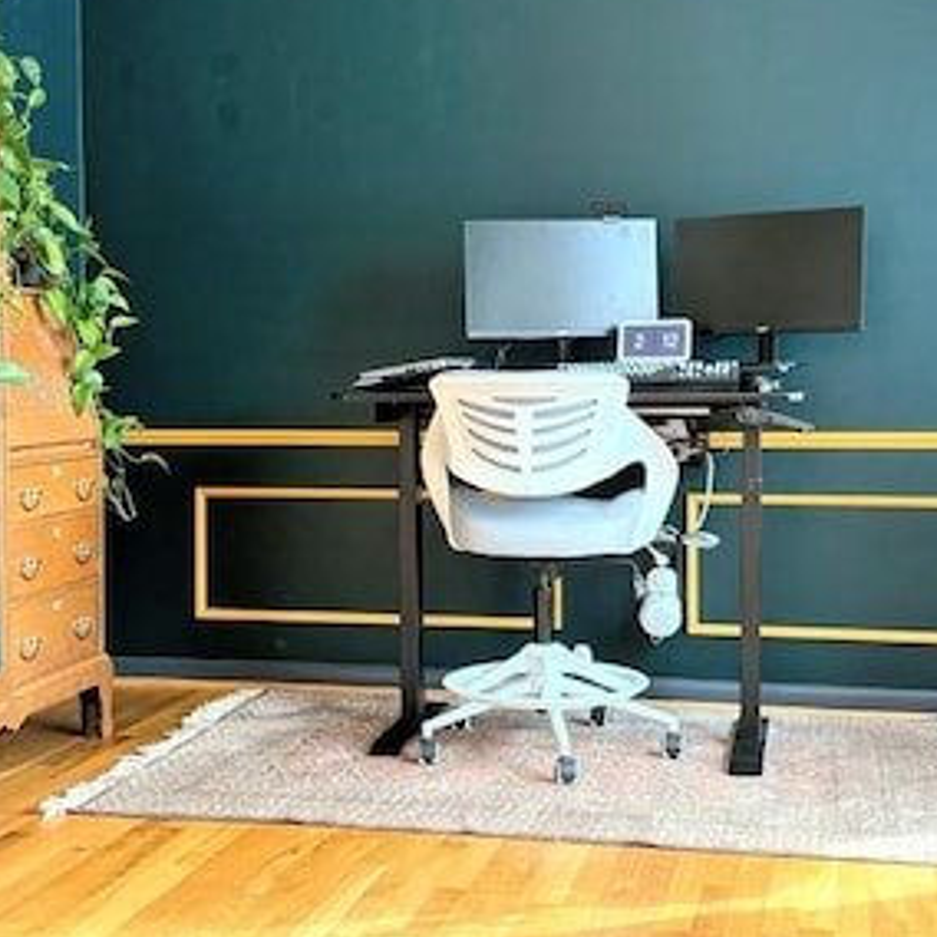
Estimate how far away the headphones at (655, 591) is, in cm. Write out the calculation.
Edge pixels: (656, 549), (661, 642)
Real span ≈ 24.7 cm
Span in the image = sqrt((661 - 656)^2 + (642 - 549)^2) = 93 px
Focal length ≈ 1500 px
Depth = focal length * real span / span in the image = 1500 * 24.7 / 93 = 398.4 cm
